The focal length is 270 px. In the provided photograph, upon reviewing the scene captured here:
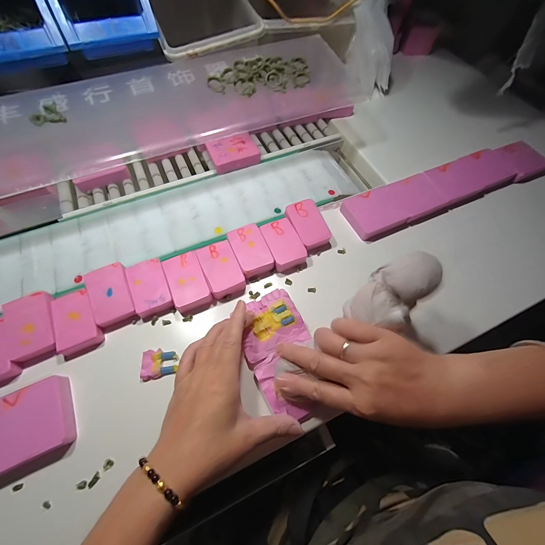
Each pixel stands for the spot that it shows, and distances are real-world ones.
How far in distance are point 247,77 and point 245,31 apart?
0.351 ft

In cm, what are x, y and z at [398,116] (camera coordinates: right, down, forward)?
(29.8, -37.0, 62.9)

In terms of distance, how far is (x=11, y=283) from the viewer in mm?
337

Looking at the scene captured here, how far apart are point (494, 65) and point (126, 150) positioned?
97.3cm

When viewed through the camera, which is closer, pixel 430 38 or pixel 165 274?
pixel 165 274

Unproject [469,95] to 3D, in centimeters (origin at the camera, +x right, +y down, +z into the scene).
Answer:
(45.1, -40.5, 60.6)

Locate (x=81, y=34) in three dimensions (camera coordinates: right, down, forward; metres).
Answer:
(-0.261, -0.325, 0.362)

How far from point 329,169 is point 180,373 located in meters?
0.38

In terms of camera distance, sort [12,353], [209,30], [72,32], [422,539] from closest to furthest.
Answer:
1. [422,539]
2. [12,353]
3. [72,32]
4. [209,30]

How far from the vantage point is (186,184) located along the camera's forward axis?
1.395 feet

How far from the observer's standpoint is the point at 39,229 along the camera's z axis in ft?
1.24

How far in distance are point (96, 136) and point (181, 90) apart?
15.0 centimetres

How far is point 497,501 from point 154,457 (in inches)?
10.09

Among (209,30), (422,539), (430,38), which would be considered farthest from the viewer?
(430,38)

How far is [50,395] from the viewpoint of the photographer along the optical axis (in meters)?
0.27

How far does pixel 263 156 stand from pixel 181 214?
183 millimetres

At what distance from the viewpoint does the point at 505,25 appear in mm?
656

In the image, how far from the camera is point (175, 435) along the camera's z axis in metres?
0.22

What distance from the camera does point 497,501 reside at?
189mm

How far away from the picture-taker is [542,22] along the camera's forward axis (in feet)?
1.24

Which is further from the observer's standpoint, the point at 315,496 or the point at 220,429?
the point at 315,496

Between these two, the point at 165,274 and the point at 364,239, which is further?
the point at 364,239

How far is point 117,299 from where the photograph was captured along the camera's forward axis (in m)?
0.32
